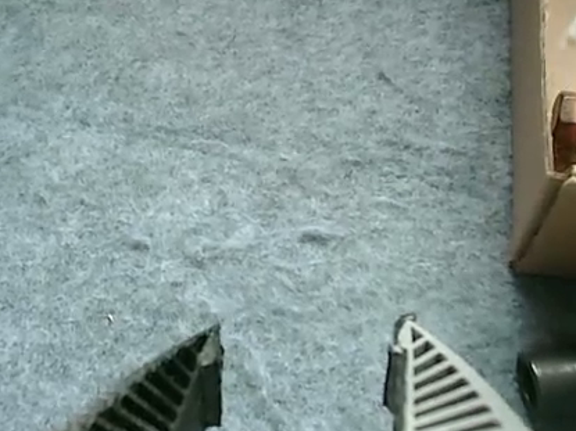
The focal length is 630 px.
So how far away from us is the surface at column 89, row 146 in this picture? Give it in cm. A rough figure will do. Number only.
23
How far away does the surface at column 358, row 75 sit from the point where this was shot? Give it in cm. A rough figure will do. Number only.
23
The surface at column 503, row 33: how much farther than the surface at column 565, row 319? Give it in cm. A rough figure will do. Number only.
6
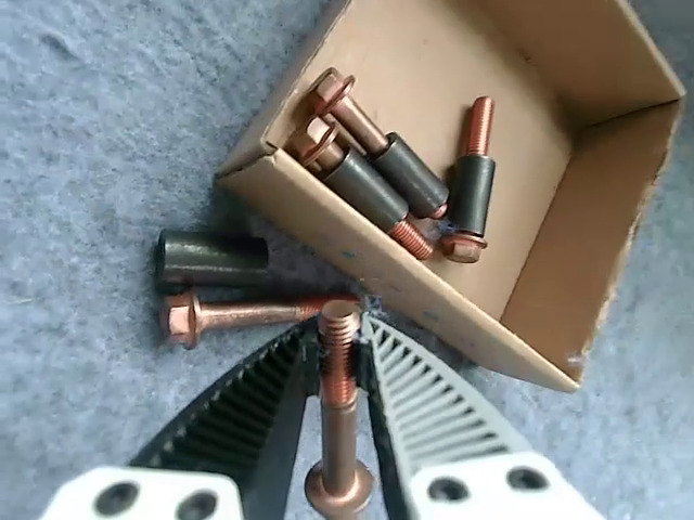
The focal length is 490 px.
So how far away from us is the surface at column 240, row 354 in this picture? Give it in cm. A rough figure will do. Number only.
17
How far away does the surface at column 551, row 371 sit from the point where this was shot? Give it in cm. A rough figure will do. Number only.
17
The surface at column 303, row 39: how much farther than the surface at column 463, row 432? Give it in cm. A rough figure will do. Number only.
10
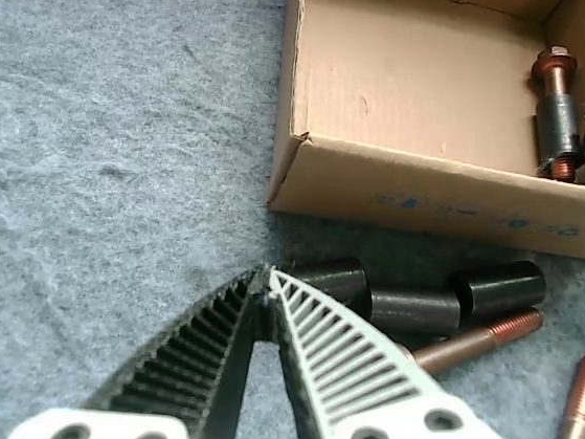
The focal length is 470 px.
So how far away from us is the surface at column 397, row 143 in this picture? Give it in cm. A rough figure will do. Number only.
21
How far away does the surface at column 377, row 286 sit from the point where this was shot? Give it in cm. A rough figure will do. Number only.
17
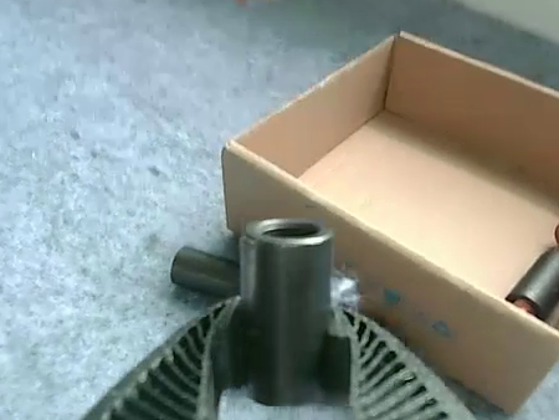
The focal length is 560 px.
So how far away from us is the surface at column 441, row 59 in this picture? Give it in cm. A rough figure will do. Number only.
31
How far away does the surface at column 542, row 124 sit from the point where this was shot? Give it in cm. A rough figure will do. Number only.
29
